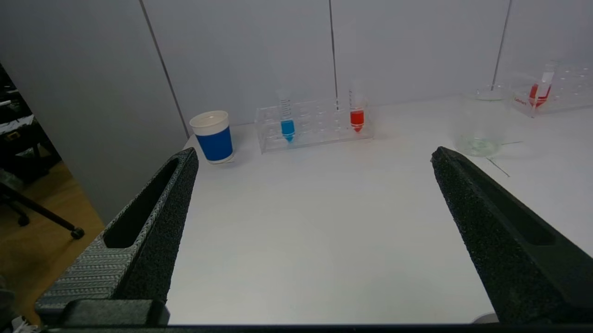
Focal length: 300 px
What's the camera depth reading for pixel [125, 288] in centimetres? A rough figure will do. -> 7 cm.
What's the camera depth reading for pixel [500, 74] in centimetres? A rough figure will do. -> 74 cm.
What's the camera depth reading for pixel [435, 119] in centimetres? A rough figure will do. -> 66 cm.
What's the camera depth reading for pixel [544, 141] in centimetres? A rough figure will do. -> 53 cm.
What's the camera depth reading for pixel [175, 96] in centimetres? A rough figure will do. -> 76 cm.
